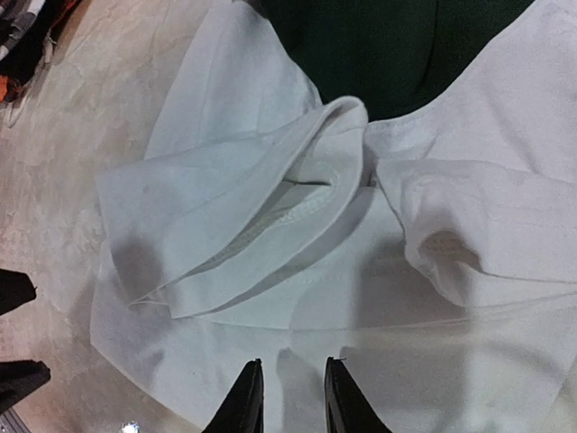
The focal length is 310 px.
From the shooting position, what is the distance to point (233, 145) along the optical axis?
131mm

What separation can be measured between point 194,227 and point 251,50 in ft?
0.346

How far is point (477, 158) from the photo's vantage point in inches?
4.36

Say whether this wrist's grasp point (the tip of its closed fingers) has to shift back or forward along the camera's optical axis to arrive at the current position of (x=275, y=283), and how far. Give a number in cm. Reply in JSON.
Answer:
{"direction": "forward", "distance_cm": 3.1}

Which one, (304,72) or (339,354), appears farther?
(304,72)

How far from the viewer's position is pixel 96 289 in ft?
0.563

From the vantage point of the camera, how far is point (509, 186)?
0.299ft

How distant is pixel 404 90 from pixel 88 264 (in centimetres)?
22.5

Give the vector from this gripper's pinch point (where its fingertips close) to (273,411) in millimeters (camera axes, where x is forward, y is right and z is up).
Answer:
(29, -9, -38)

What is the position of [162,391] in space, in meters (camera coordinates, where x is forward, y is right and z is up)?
(0.140, -0.070, -0.097)

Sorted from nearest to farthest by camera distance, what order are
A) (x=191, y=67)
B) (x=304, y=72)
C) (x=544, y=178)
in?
(x=544, y=178)
(x=304, y=72)
(x=191, y=67)

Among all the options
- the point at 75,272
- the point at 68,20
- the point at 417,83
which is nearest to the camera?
the point at 417,83

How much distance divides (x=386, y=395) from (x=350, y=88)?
135mm

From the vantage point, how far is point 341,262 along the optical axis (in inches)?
4.60

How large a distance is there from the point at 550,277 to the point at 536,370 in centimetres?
5.4

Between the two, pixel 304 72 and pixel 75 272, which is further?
pixel 75 272

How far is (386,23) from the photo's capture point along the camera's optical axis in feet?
0.393

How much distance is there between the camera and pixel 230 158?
0.129 meters

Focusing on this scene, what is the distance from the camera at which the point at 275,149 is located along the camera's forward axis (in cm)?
11.4

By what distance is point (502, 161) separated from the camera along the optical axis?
0.347ft

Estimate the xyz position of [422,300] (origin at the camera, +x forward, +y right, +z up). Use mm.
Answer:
(105, 50, -32)

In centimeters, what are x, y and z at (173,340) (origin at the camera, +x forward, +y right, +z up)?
(14.5, -6.1, -6.6)

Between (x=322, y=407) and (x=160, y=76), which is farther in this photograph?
(x=160, y=76)

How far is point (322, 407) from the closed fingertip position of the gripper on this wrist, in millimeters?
42

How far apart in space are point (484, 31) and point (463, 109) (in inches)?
1.84

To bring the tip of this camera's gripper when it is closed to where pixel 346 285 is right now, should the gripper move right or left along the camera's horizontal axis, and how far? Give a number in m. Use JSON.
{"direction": "right", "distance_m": 0.021}

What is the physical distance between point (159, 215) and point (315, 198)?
70 mm
